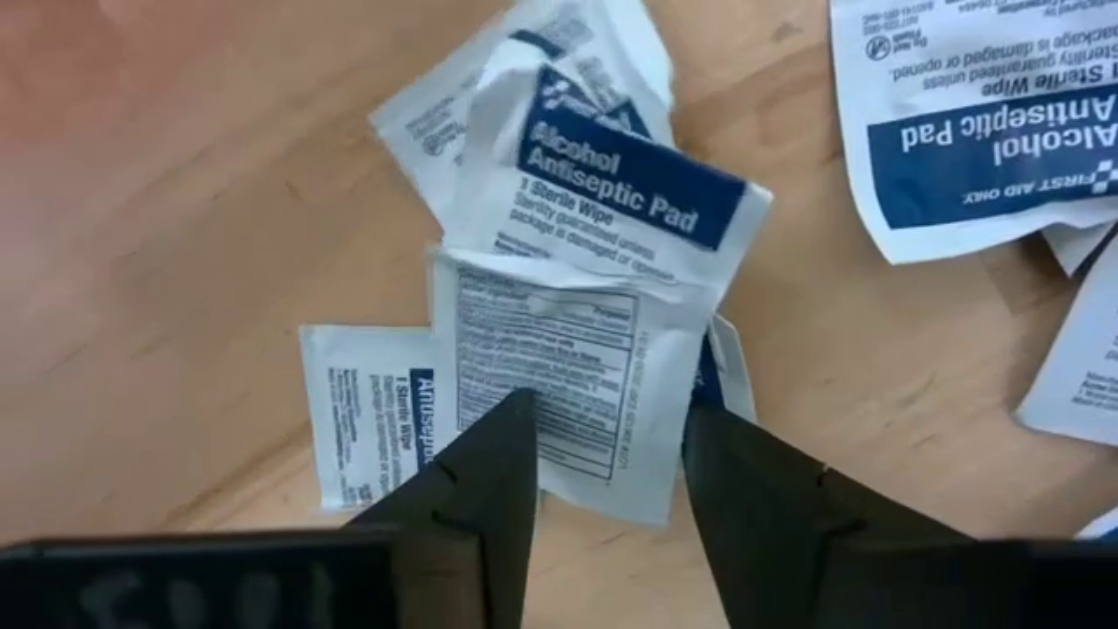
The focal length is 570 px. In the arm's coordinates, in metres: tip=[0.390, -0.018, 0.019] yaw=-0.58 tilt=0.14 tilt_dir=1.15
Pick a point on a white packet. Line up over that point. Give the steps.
White packet: pixel (580, 334)
Where the gripper would land: (616, 418)
Gap right in the image ≈ -0.007 m
Gap up in the image ≈ 0.017 m
Image right, in the arm's axes = (cos(yaw), sin(yaw)) = (cos(-0.58), sin(-0.58)) = (0.836, -0.548)
Image up, in the arm's axes = (-sin(yaw), cos(yaw)) = (0.548, 0.836)
Move = gap right · image right + gap up · image up = -0.007 · (0.836, -0.548) + 0.017 · (0.548, 0.836) = (0.003, 0.018) m
Target = tip + move = (0.390, -0.018) + (0.003, 0.018) = (0.393, 0.000) m
Distance to move = √(0.003² + 0.018²) = 0.018 m
Lined up to begin with (within 0.02 m)? 0.018 < 0.02, so yes
